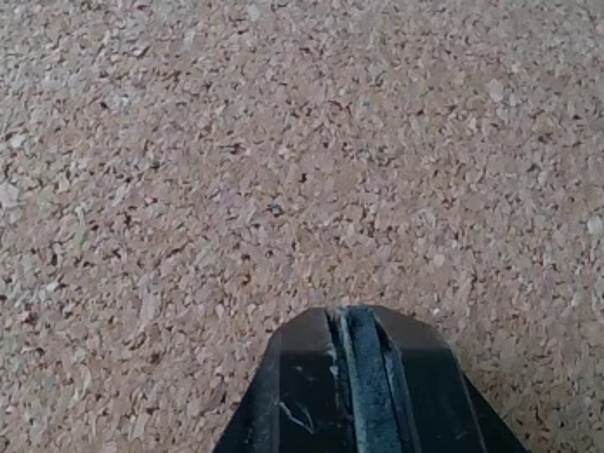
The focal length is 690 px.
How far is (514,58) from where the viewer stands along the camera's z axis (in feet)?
0.42

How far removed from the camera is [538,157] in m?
0.12

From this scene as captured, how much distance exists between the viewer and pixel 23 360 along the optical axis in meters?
0.10

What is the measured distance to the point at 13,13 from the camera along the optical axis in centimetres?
13.0

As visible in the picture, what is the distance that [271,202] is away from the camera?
0.372ft

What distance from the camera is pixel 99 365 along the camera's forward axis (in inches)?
3.93

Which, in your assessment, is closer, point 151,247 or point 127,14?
point 151,247

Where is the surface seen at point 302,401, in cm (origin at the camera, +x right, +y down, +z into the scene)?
(0.0, 1.9, 7.1)

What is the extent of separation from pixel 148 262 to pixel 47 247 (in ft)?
0.06

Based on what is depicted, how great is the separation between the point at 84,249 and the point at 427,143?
0.06 metres

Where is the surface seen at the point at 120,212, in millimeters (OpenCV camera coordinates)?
(-30, -2, 112)

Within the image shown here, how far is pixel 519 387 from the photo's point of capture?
0.10m

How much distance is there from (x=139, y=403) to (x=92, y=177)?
40mm

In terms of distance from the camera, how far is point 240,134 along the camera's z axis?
0.391ft

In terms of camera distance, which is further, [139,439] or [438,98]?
[438,98]

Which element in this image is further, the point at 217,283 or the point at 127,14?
the point at 127,14

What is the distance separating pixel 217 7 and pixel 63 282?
6.0cm

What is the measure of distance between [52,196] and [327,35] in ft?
0.19

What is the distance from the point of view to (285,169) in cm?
11.6

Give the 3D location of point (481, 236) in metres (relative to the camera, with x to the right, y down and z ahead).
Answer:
(0.029, 0.002, 0.112)

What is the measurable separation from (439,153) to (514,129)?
0.57 inches
